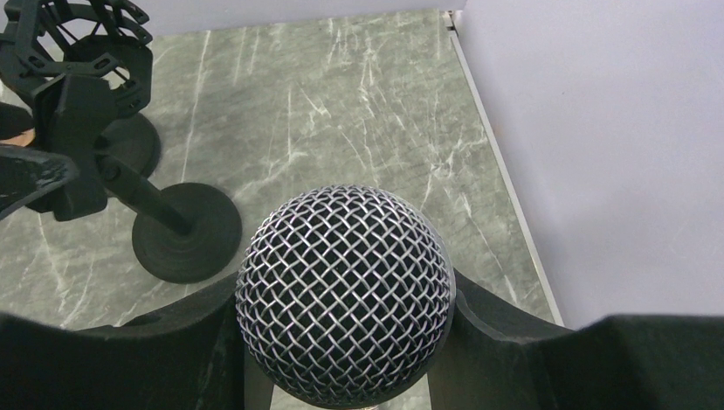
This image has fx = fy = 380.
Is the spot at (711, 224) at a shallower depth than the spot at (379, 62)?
yes
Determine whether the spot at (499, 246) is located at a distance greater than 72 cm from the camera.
no
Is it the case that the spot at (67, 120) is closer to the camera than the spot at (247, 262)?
no
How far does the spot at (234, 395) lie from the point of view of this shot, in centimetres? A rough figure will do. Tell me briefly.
It's roughly 9 cm from the lens.
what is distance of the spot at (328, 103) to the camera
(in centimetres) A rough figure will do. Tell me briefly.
Maybe 48 cm.
